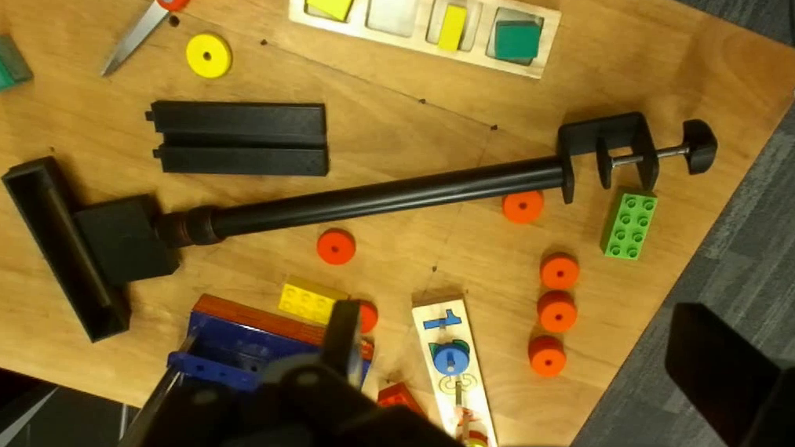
Measure the width of the round orange block at (555, 306) from the image. (in cm) Tell me briefly. Probably around 4 cm.
Measure the width of the yellow disc at (209, 56) from the image. (in cm) Tell me briefly. Probably around 4 cm.
